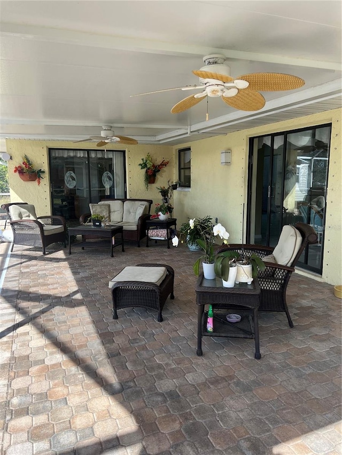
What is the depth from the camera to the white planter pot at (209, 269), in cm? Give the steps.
Opposite edges: (208, 263), (209, 279)
Real size across the view: about 15.6 cm
Apparent size = sqrt((209 - 208)^2 + (279 - 263)^2) = 16 px
Focal length: about 310 px
Depth = focal length * real size / apparent size = 310 * 15.6 / 16 = 302.2 cm
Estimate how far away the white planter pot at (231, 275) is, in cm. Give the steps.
Opposite edges: (233, 265), (229, 288)
Real size across the view: about 19.8 cm
Apparent size = sqrt((233 - 229)^2 + (288 - 265)^2) = 23 px
Depth = focal length * real size / apparent size = 310 * 19.8 / 23 = 266.9 cm
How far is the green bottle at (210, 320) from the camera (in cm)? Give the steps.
Opposite edges: (210, 304), (209, 332)
Real size across the view: about 25.3 cm
Apparent size = sqrt((210 - 209)^2 + (332 - 304)^2) = 28 px
Depth = focal length * real size / apparent size = 310 * 25.3 / 28 = 280.1 cm
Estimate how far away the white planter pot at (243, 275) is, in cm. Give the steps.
Opposite edges: (244, 264), (244, 283)
Real size across the view: about 16.5 cm
Apparent size = 283 - 264 = 19 px
Depth = focal length * real size / apparent size = 310 * 16.5 / 19 = 269.2 cm
